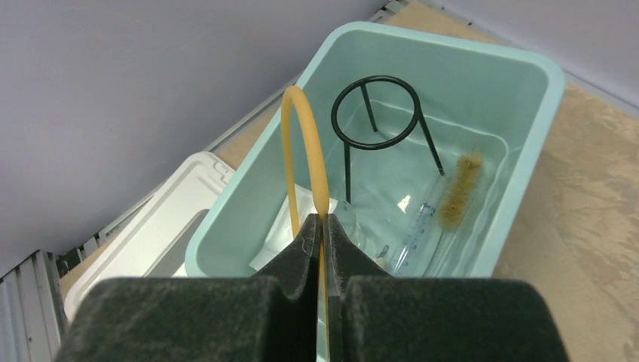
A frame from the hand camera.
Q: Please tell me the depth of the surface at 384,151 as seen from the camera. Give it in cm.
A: about 42cm
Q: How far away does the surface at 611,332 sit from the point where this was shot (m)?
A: about 0.29m
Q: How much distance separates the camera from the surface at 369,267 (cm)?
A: about 9cm
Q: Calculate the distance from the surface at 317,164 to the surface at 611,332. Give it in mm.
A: about 326mm
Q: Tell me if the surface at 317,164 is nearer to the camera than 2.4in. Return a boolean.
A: false
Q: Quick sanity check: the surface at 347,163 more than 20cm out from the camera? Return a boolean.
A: true
